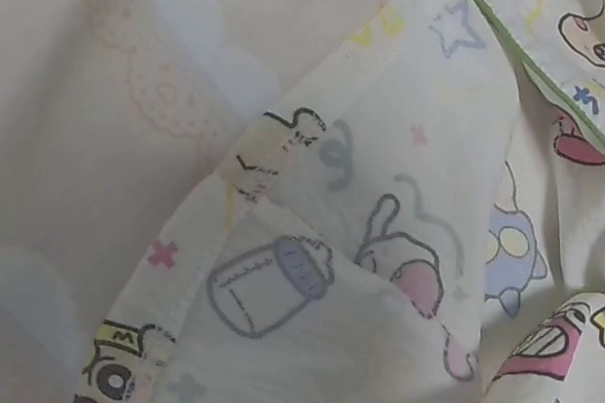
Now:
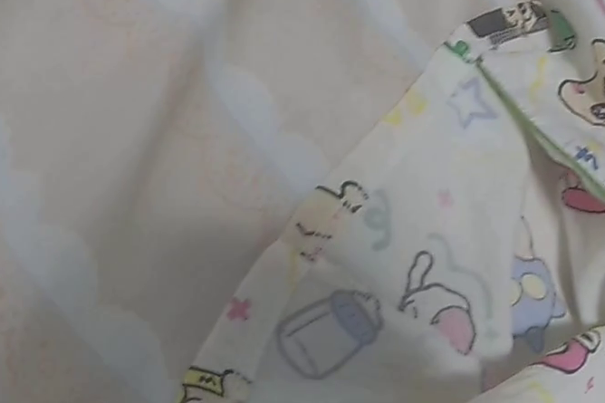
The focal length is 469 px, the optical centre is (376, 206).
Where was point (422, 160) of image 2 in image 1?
[394, 89]
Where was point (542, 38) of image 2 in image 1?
out of view
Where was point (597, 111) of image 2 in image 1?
[600, 51]
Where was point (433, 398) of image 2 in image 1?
[387, 366]
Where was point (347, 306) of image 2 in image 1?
[293, 255]
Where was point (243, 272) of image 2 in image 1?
[169, 209]
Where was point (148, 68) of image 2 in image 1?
out of view
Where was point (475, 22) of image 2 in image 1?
out of view
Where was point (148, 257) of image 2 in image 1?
[57, 189]
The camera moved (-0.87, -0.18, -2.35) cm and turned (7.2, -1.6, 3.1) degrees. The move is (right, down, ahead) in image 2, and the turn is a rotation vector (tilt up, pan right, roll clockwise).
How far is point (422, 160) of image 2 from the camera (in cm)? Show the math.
Same point in image 1: (394, 89)
Lens distortion: small
With the camera's turn undone = (394, 89) rotated by (-7.2, 1.6, -3.1) degrees = (402, 149)
Disparity in x = 402 − 422 = -20 px
Pixels from centre = 402 − 376 = 26 px
Depth = (focal length × move right − pixels from centre × move ahead) ÷ disparity = (469 × (-0.87) − 26 × (-2.35)) ÷ (-20) = (-408.03 − (-61.1)) ÷ (-20) = -346.93 ÷ (-20) = 17.3 cm
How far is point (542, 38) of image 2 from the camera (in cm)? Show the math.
Same point in image 1: out of view, so can't triangulate
Depth by eye ≈ 23.5 cm
